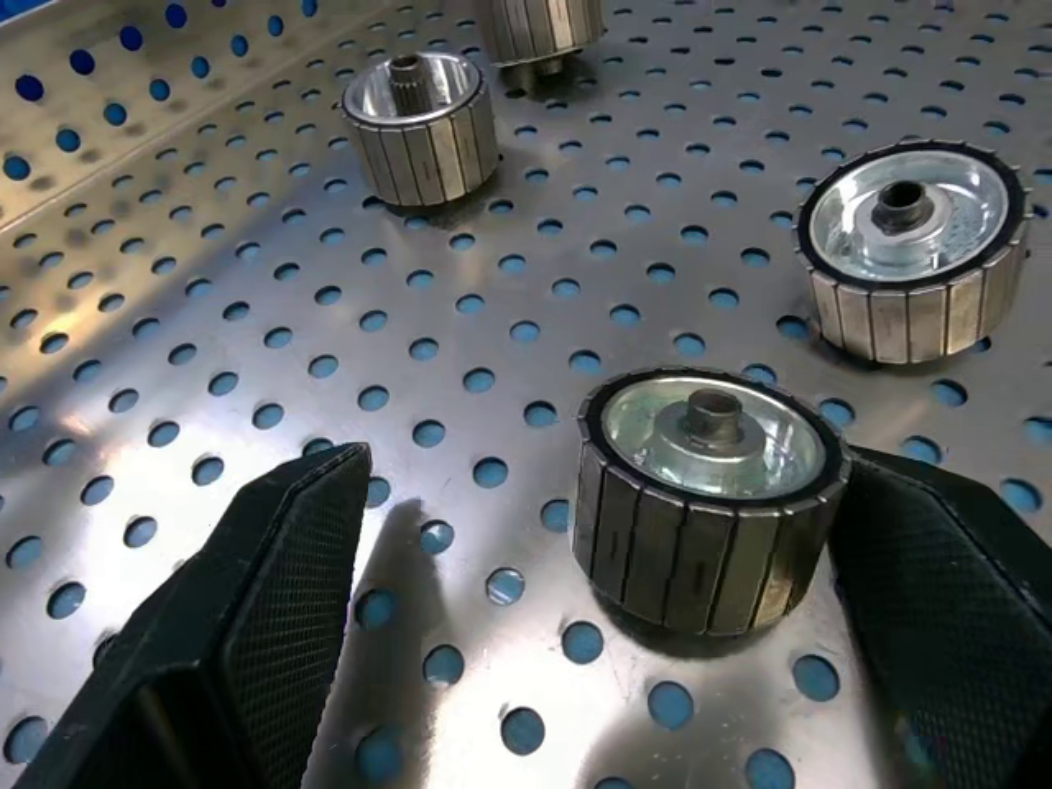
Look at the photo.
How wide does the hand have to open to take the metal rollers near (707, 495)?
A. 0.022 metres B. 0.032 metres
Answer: B
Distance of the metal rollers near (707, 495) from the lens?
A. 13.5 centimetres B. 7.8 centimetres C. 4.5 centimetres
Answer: B
